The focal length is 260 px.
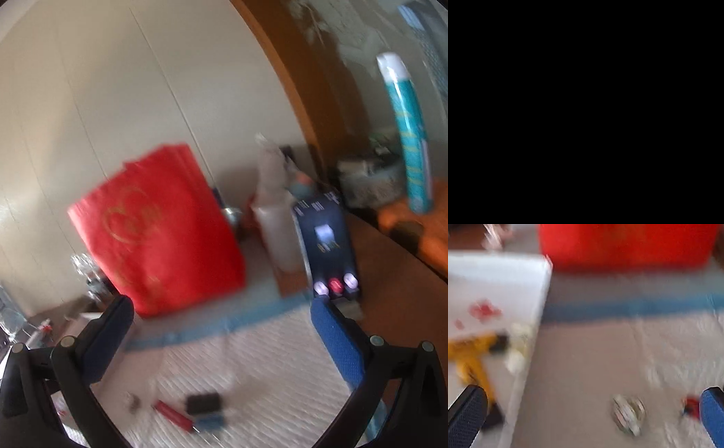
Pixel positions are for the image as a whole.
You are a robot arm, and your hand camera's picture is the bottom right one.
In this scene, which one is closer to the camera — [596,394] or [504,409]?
[504,409]

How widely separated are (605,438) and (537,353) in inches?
4.38

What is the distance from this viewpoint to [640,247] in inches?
12.92

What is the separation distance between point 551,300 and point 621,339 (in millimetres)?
102

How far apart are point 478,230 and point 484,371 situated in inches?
13.36

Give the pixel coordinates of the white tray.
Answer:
(529,314)

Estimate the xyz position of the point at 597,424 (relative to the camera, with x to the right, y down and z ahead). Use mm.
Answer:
(10, 78, 217)

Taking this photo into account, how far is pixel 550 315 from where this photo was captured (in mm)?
302

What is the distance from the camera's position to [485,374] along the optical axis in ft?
0.759

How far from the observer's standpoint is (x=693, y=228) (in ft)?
1.038

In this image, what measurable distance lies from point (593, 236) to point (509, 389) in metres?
0.209

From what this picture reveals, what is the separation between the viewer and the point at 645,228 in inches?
12.09

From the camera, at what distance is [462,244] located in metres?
0.408

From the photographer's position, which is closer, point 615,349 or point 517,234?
point 615,349

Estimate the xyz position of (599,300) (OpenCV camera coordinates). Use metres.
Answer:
(0.017, -0.046, 0.327)

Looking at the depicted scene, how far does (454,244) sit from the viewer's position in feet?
1.335

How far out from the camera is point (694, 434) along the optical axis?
213 millimetres

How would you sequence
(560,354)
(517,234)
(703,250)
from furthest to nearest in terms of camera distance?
(517,234)
(703,250)
(560,354)
